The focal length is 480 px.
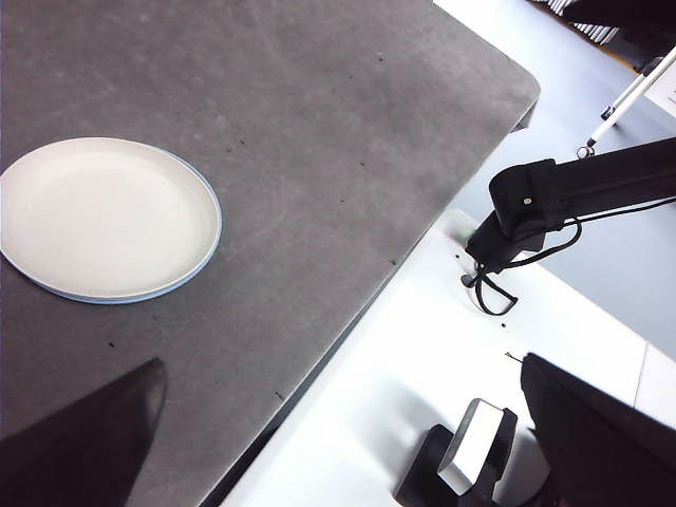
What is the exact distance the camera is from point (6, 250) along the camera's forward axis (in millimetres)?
437

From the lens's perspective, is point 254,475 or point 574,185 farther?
point 574,185

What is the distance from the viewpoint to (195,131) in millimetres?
600

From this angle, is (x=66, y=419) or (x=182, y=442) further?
(x=182, y=442)

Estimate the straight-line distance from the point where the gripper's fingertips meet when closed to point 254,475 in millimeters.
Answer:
339

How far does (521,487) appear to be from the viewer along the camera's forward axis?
0.48 metres

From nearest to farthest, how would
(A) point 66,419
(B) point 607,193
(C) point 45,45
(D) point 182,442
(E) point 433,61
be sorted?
(A) point 66,419
(D) point 182,442
(B) point 607,193
(C) point 45,45
(E) point 433,61

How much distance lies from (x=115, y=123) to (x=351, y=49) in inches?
16.47

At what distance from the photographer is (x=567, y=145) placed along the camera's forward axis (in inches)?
89.01

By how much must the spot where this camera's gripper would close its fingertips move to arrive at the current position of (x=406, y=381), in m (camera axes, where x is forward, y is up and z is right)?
(0.380, -0.105, 0.062)

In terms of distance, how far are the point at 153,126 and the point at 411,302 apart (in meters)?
0.38

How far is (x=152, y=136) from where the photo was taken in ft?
1.89

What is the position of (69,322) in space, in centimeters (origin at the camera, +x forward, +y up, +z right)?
(43.2, -6.2, -24.8)

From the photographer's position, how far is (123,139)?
53.4cm

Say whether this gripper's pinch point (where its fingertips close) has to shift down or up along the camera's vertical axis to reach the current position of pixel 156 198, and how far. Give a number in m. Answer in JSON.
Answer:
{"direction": "up", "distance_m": 0.091}

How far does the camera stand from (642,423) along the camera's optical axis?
0.09 meters

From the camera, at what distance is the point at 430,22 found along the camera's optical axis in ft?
3.11

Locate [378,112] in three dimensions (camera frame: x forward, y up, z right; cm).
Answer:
(74.4, 22.0, 5.1)

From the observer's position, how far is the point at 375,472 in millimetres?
442

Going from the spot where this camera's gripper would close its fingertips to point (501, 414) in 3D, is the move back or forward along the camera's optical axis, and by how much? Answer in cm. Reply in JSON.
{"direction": "forward", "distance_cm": 25.9}

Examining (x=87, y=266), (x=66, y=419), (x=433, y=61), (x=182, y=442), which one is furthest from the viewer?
(x=433, y=61)

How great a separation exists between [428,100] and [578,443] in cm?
77.2

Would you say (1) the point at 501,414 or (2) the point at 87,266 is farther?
(2) the point at 87,266

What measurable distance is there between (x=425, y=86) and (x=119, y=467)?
81.7cm

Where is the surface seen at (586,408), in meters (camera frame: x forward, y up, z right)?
(0.092, -0.029, 0.046)

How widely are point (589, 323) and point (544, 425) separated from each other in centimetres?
59.6
